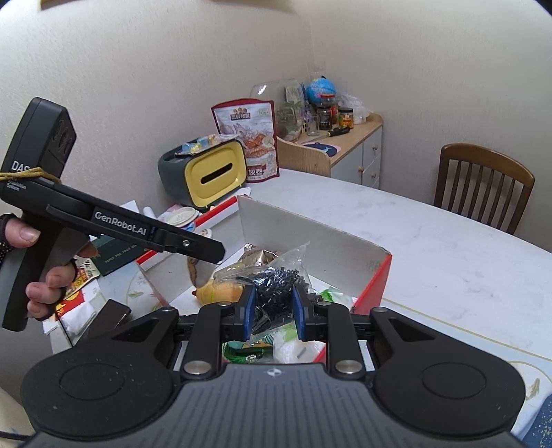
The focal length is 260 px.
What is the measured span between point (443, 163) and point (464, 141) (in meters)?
0.18

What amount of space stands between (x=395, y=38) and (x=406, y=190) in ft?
2.38

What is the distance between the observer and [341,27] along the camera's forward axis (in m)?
0.85

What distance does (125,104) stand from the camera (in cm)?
49.1

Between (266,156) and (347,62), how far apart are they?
2.380 feet

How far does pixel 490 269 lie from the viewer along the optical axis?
1.123 ft

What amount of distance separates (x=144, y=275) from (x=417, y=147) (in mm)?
1141

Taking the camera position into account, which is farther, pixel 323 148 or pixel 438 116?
pixel 438 116

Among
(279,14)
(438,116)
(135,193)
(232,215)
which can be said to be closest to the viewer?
(232,215)

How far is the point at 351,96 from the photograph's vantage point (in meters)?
0.99

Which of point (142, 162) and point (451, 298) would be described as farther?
point (142, 162)

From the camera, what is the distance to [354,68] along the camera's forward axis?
95.1 centimetres

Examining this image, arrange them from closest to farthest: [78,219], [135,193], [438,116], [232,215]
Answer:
[78,219]
[232,215]
[135,193]
[438,116]

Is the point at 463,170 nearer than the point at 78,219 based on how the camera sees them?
No

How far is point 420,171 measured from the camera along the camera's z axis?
1038 millimetres

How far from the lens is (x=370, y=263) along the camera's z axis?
0.31 metres

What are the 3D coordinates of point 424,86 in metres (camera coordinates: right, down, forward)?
(0.622, -0.596, 0.810)

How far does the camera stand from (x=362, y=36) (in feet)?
2.73

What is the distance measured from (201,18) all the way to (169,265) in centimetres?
69.8

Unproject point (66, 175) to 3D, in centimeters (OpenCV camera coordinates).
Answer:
(-46.6, -12.3, 42.9)

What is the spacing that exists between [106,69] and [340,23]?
974 millimetres

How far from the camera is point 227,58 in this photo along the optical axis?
677 millimetres

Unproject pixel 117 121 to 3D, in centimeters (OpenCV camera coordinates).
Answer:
(-37.3, -25.9, 49.3)
